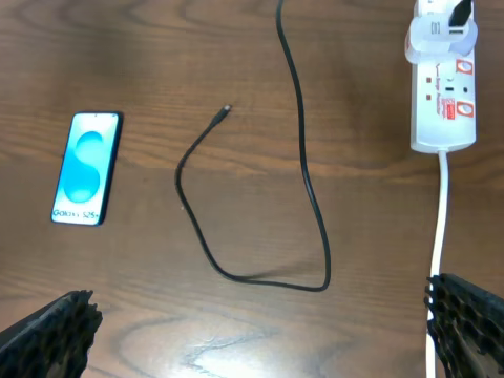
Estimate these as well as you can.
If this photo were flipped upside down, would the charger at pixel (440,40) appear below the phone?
yes

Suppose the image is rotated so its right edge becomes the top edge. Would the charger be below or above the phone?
above

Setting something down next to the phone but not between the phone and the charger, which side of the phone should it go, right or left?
left

